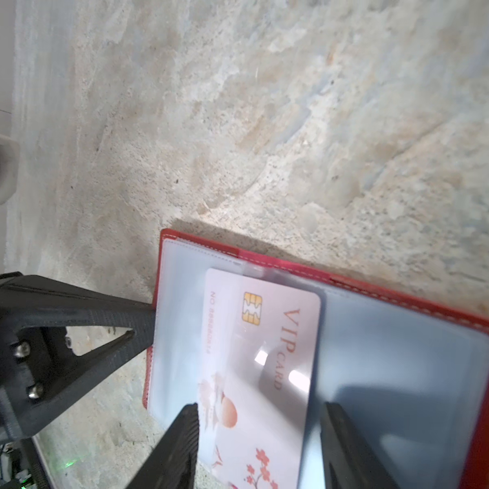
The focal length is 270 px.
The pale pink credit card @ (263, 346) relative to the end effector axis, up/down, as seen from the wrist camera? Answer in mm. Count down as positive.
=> -6
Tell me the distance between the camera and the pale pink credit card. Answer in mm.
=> 116
